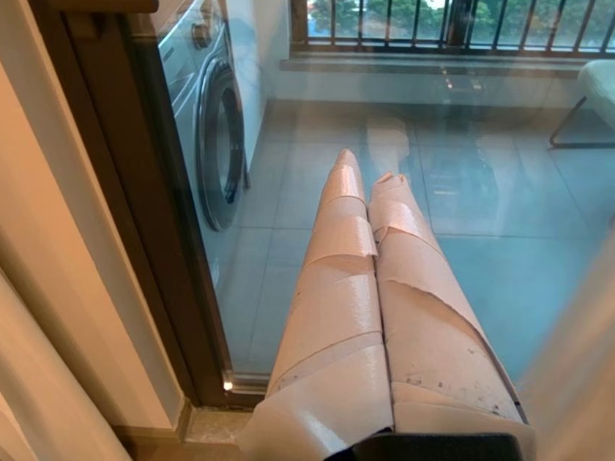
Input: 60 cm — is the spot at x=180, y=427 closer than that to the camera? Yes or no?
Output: No.
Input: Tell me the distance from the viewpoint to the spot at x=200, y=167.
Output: 79.4 cm.
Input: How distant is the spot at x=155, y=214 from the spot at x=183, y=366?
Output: 45.1 cm.
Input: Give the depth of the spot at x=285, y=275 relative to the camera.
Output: 95.7 cm.
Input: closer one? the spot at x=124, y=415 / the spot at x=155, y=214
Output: The spot at x=155, y=214.
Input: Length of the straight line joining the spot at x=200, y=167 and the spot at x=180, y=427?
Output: 69.2 cm.
